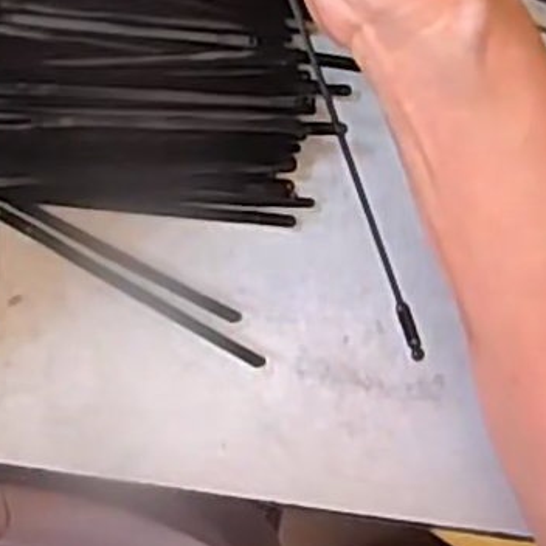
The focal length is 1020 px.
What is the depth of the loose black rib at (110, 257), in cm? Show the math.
Endpoints: (11, 201), (240, 321)
Real size ≈ 8.2 cm
Size in pixels = √((240 − 11)² + (321 − 201)²) = 259 px
Distance from the camera = focal length × real size ÷ size in pixels = 1020 × 8.2 ÷ 259 = 32.3 cm
